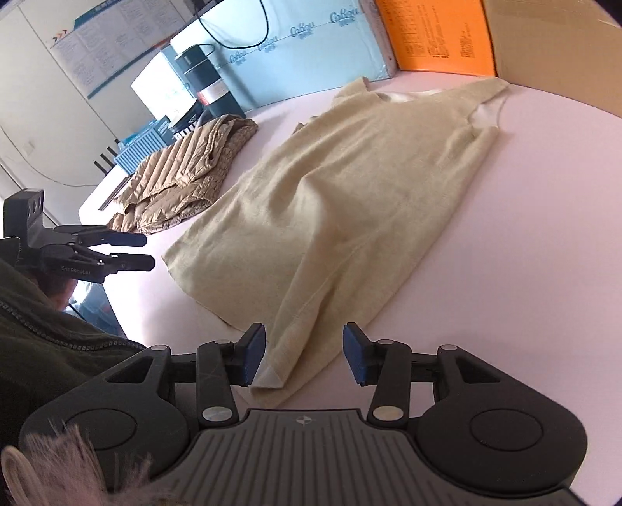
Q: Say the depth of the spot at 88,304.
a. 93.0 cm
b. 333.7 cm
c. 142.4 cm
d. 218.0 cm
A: c.
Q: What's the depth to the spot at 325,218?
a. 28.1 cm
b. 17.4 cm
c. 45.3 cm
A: a.
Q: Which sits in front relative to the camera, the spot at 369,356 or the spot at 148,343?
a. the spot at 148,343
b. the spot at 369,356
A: b.
